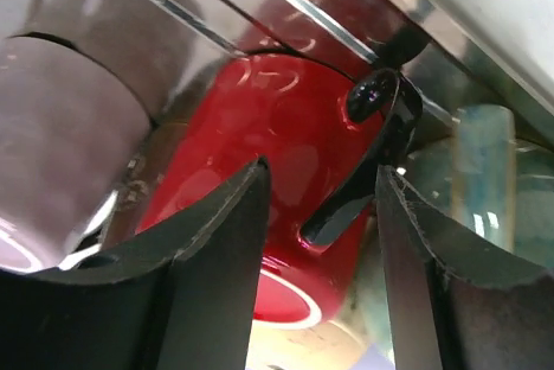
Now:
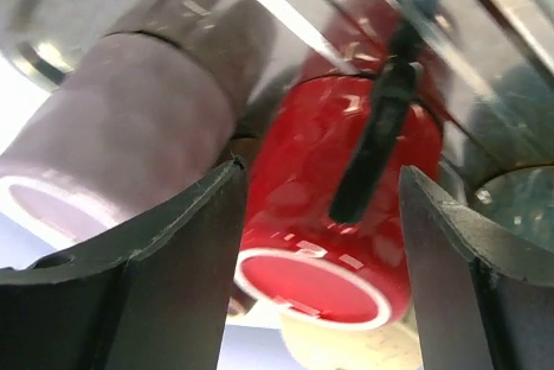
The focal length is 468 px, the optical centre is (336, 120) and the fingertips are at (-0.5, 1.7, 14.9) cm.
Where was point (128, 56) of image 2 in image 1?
[18, 59]
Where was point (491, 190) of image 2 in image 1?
[408, 166]
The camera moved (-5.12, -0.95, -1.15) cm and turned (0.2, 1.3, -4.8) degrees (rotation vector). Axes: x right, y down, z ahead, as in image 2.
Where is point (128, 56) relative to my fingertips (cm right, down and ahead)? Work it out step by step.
Same point in image 1: (18, 59)
Lens distortion: small
With the camera's turn undone = (18, 59) rotated by (-0.2, -1.3, 4.8) degrees = (9, 32)
Disparity in x = 9 - 128 = -119 px
Pixels from centre = 9 - 336 = -327 px
Depth = (focal length · move right - pixels from centre · move ahead) / disparity = (468 · (-5.12) - (-327) · (-1.15)) / (-119) = (-2396.16 - 376.05) / (-119) = -2772.21 / (-119) = 23.3 cm
Right of the camera = (x - centre x) · depth / focal length = (128 - 336) · 23.3 / 468 = -10.4 cm
Down from the camera = (y - centre y) · depth / focal length = (56 - 120) · 23.3 / 468 = -3.2 cm
Offset = (right, down, depth) - fingertips = (-10.4, -3.2, 23.3) - (-0.5, 1.7, 14.9) = (-9.9, -4.9, 8.4) cm
Between the fingers? no
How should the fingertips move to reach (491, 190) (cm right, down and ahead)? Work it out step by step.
Same point in image 1: (408, 166)
Lens distortion: small
With the camera's turn undone = (408, 166) rotated by (-0.2, -1.3, 4.8) degrees = (393, 173)
Disparity in x = 393 - 491 = -98 px
Pixels from centre = 393 - 336 = 57 px
Depth = (focal length · move right - pixels from centre · move ahead) / disparity = (468 · (-5.12) - 57 · (-1.15)) / (-98) = (-2396.16 - (-65.55)) / (-98) = -2330.61 / (-98) = 23.8 cm
Right of the camera = (x - centre x) · depth / focal length = (491 - 336) · 23.8 / 468 = 7.9 cm
Down from the camera = (y - centre y) · depth / focal length = (190 - 120) · 23.8 / 468 = 3.6 cm
Offset = (right, down, depth) - fingertips = (7.9, 3.6, 23.8) - (-0.5, 1.7, 14.9) = (8.4, 1.9, 8.9) cm
Between the fingers? no
